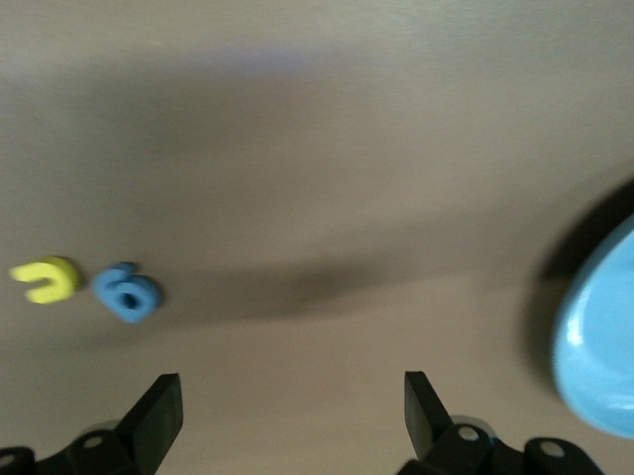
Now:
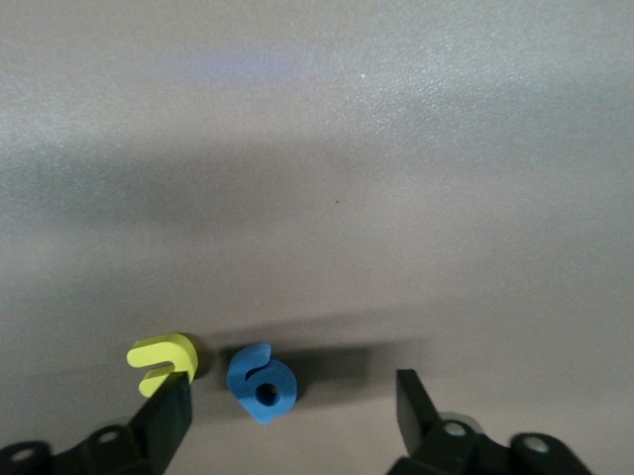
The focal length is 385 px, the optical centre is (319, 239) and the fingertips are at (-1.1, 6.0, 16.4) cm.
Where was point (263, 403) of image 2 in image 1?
[128, 307]
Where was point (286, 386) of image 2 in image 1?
[146, 295]
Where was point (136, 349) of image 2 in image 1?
[16, 268]
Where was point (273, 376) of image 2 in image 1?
[133, 288]
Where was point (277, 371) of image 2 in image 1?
[137, 284]
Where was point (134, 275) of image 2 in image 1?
[8, 211]
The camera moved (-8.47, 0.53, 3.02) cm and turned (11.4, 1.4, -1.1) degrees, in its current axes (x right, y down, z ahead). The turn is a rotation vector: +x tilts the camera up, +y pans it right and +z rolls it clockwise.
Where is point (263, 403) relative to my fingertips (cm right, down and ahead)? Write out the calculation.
Match in image 1: (128, 307)
Lens distortion: small
With the camera's turn undone = (128, 307) rotated by (-11.4, -1.4, 1.1) degrees = (103, 387)
Parallax in x = 103 − 263 = -160 px
Pixels from centre = 103 − 319 = -216 px
Depth = (focal length × move right − pixels from centre × move ahead) / parallax = (385 × (-8.47) − (-216) × 3.02) / (-160) = (-3260.95 − (-652.32)) / (-160) = -2608.63 / (-160) = 16.3 cm
Right of the camera = (x − centre x) × depth / focal length = (263 − 319) × 16.3 / 385 = -2.4 cm
Down from the camera = (y − centre y) × depth / focal length = (403 − 239) × 16.3 / 385 = 6.9 cm
From the fingertips = (right, down, depth) − fingertips = (-2.4, 6.9, 16.3) − (-1.1, 6.0, 16.4) = (-1.3, 0.9, -0.1) cm
Between the fingers? maybe
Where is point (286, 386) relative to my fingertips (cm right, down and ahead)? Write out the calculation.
Match in image 1: (146, 295)
Lens distortion: small
With the camera's turn undone = (146, 295) rotated by (-11.4, -1.4, 1.1) degrees = (124, 374)
Parallax in x = 124 − 286 = -162 px
Pixels from centre = 124 − 319 = -195 px
Depth = (focal length × move right − pixels from centre × move ahead) / parallax = (385 × (-8.47) − (-195) × 3.02) / (-162) = (-3260.95 − (-588.9)) / (-162) = -2672.05 / (-162) = 16.5 cm
Right of the camera = (x − centre x) × depth / focal length = (286 − 319) × 16.5 / 385 = -1.4 cm
Down from the camera = (y − centre y) × depth / focal length = (386 − 239) × 16.5 / 385 = 6.3 cm
From the fingertips = (right, down, depth) − fingertips = (-1.4, 6.3, 16.5) − (-1.1, 6.0, 16.4) = (-0.3, 0.3, 0.1) cm
Between the fingers? yes
